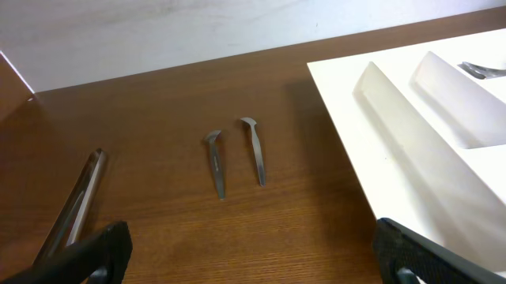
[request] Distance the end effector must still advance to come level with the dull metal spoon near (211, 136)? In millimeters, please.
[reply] 270 millimetres
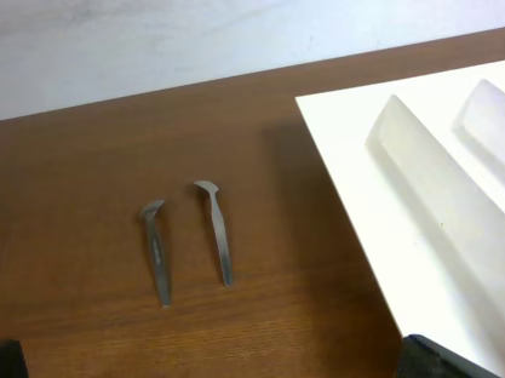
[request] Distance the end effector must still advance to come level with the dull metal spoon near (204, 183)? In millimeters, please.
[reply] 294 millimetres
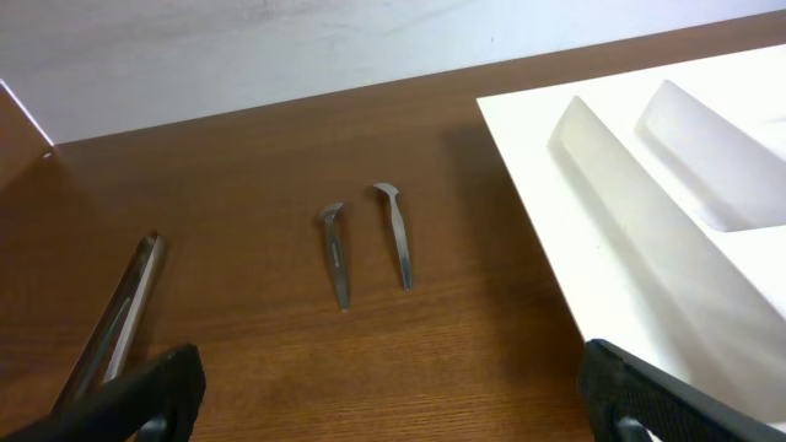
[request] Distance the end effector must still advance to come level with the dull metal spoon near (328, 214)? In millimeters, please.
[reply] 268 millimetres
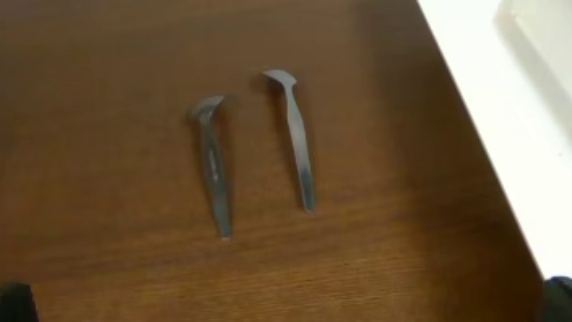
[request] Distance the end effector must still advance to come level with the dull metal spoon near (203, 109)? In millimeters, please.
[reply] 270 millimetres
